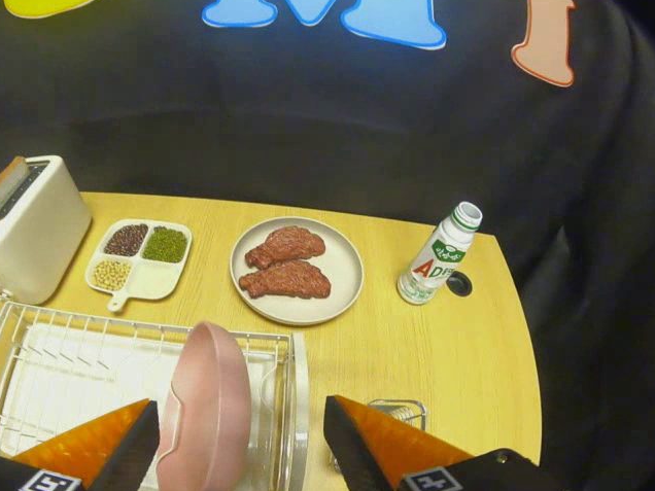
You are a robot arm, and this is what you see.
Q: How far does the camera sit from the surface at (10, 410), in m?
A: around 0.235 m
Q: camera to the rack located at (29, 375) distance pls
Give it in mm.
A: around 283 mm
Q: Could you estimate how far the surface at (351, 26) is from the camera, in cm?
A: around 37.7 cm
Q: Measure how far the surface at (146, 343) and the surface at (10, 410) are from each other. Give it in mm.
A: around 235 mm
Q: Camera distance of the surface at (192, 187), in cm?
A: around 60.3 cm
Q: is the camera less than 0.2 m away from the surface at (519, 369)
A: no
